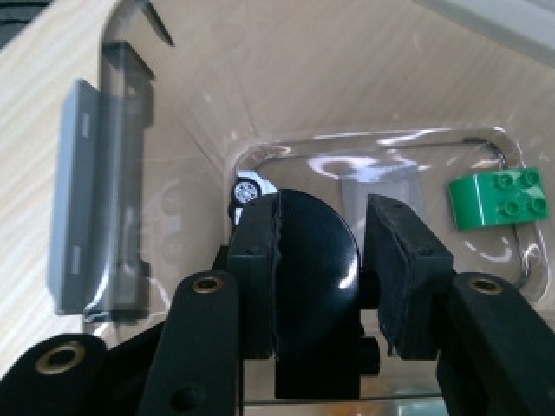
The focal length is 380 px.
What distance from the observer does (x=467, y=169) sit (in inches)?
9.66

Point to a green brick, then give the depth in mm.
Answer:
(500, 198), 216 mm

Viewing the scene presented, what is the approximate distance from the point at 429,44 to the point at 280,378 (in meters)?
0.269

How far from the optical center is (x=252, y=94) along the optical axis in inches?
10.74

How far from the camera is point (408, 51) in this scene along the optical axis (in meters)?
0.272

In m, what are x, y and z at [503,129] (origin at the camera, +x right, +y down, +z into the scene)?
(0.156, -0.054, 0.252)

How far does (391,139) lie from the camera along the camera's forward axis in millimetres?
254

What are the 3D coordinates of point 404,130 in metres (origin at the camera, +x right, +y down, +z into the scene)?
(0.087, -0.053, 0.254)

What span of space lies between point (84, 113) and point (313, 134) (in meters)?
0.149

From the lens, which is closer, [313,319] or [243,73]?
[313,319]

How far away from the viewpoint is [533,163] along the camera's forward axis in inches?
9.62

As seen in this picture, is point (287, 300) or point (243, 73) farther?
point (243, 73)

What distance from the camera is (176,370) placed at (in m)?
0.053

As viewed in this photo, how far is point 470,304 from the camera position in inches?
2.55

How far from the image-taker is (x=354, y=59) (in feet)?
0.898

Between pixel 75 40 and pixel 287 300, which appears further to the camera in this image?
pixel 75 40

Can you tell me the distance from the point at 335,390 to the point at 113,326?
0.069m

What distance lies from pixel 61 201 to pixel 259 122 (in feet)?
0.508
